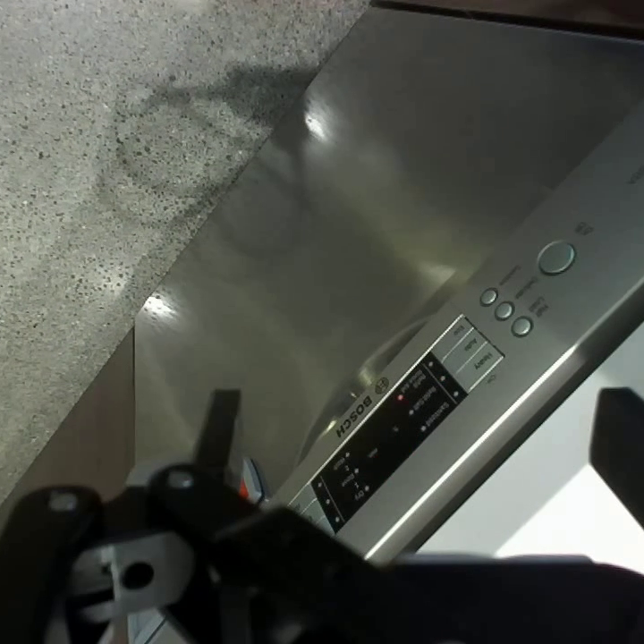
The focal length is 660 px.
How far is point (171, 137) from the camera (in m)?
1.028
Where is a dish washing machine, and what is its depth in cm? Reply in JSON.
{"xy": [503, 175], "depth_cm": 47.5}
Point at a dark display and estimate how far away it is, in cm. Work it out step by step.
Position in the image: (427, 394)
Endpoints: (322, 505), (448, 373)
Size in the image = √((448 - 322)² + (505 - 373)²) = 182 px
Actual size ≈ 11.8 cm
Depth = focal length · actual size / size in the image = 660 · 11.8 / 182 = 42.8 cm
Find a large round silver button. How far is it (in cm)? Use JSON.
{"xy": [558, 256], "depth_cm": 37.2}
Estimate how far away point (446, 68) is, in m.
0.636
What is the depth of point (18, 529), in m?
0.101
